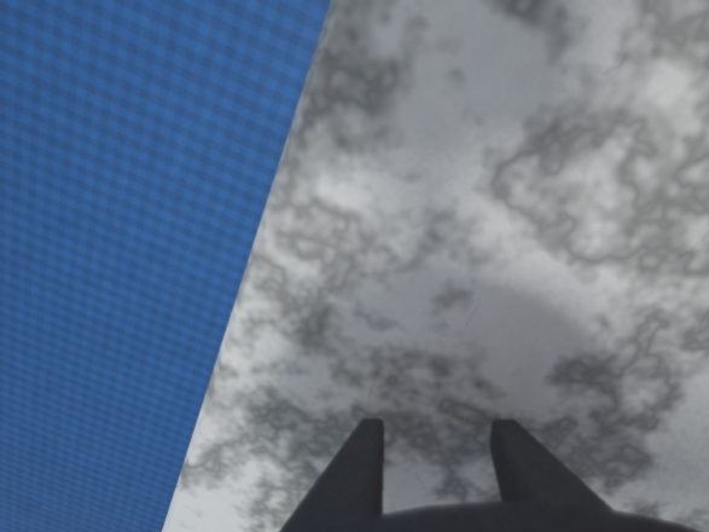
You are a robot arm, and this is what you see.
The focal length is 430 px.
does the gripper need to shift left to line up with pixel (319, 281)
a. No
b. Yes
b

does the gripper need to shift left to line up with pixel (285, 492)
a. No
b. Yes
b

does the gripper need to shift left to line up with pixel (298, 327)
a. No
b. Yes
b

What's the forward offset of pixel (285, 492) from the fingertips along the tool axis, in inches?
0.3 inches.

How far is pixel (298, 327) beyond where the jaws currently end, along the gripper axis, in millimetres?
6 millimetres.

